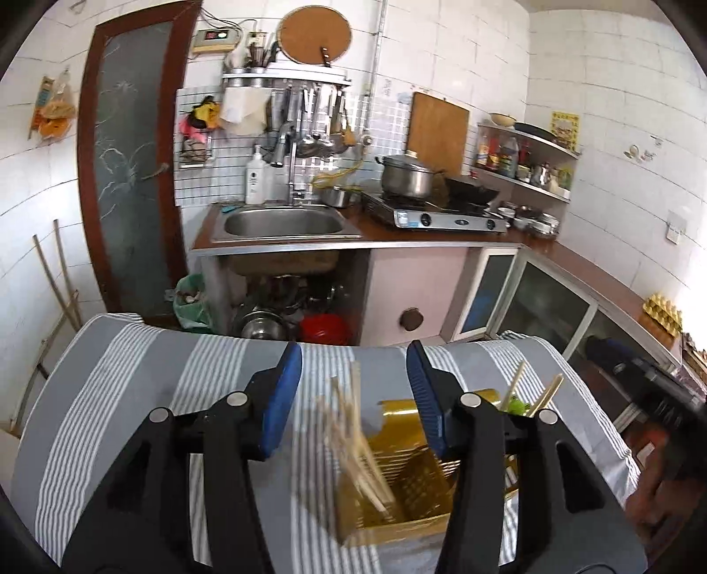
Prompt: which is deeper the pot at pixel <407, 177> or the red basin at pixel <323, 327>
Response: the red basin

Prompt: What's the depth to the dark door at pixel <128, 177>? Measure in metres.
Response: roughly 0.943 m

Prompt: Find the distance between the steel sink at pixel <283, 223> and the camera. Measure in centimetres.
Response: roughly 103.1 cm

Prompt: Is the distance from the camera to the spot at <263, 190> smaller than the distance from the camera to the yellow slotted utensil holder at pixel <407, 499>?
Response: no

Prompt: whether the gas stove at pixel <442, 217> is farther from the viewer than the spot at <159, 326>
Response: no

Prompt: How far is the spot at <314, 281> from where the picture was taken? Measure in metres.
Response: roughly 1.427 m

